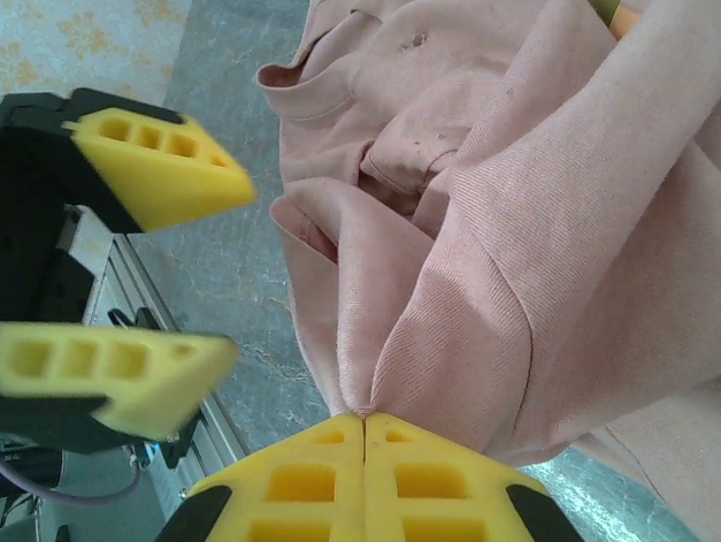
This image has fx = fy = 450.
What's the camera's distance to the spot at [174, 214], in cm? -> 17.9
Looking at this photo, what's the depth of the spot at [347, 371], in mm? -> 103
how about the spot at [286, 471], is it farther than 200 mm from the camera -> no
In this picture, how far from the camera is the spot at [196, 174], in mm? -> 166
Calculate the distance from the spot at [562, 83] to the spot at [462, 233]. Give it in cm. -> 6.5
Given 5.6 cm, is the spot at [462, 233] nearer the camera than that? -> no
